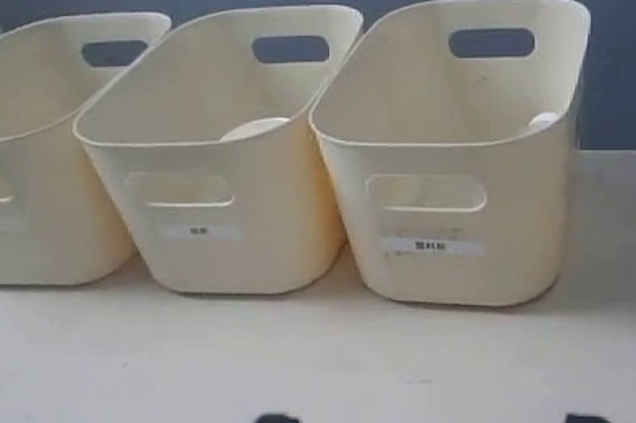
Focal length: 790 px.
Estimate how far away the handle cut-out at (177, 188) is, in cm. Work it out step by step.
True size ≈ 6.9 cm
Edges: (131, 188), (230, 188)
Apparent size = 230 - 131 = 99 px
Depth = focal length · true size / apparent size = 790 · 6.9 / 99 = 55.1 cm
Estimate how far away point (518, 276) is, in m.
0.55
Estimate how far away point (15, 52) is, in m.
0.76
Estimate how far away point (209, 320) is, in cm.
60.2
